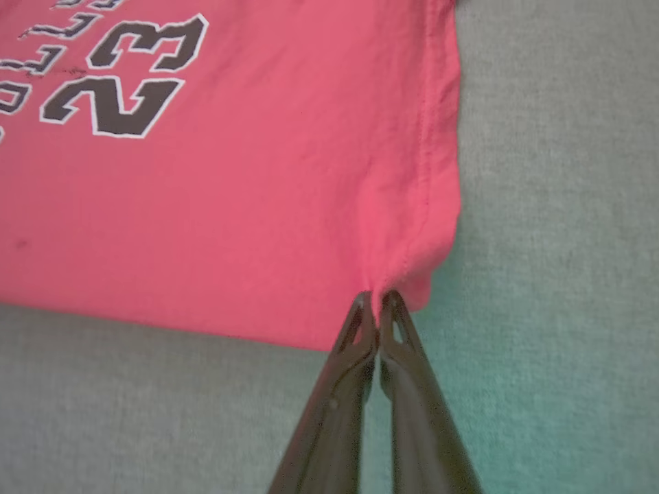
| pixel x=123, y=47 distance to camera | 8.6 in. |
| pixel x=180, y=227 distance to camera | 6.3 in. |
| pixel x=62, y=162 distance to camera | 7.4 in. |
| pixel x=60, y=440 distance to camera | 6.3 in. |
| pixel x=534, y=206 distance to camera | 5.3 in. |
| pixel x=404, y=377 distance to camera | 2.7 in. |
